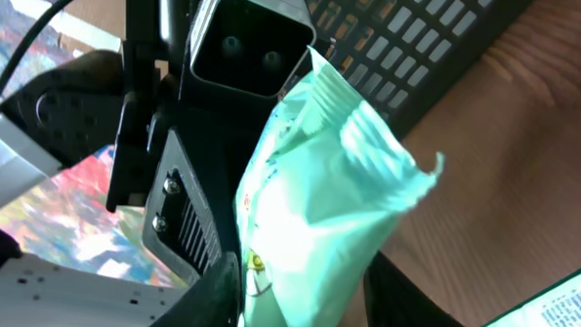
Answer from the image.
farther of the packet at (325, 200) and the spot at (564, 246) = the spot at (564, 246)
the packet at (325, 200)–the spot at (408, 62) distance = 35.3cm
distance camera to the spot at (98, 254) = 115.3cm
